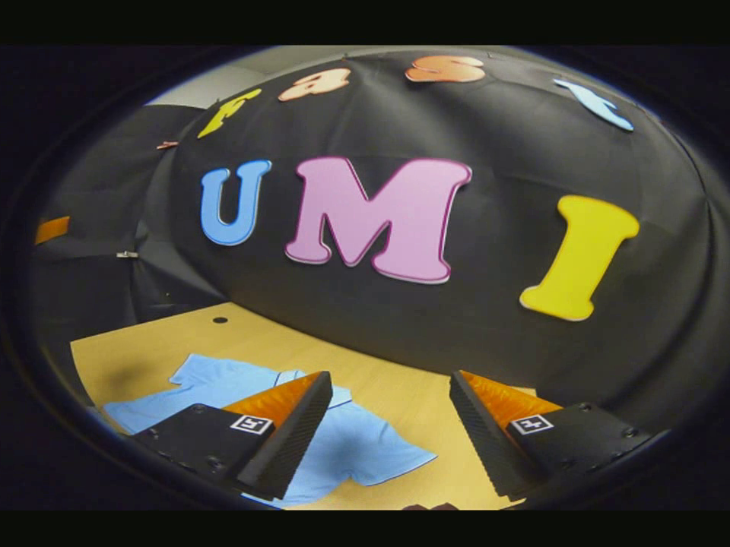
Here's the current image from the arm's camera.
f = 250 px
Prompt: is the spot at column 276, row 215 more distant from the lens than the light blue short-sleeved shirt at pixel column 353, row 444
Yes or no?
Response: Yes.

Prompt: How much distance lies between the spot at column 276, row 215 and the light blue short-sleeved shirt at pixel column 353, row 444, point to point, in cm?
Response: Roughly 60.6 cm.

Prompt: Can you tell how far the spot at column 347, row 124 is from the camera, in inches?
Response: Roughly 17.8 in.

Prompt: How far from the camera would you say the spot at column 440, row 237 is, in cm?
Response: Roughly 43.9 cm.

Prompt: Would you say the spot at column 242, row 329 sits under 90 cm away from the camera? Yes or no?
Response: Yes.

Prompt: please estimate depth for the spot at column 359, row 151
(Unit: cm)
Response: Roughly 45.5 cm.

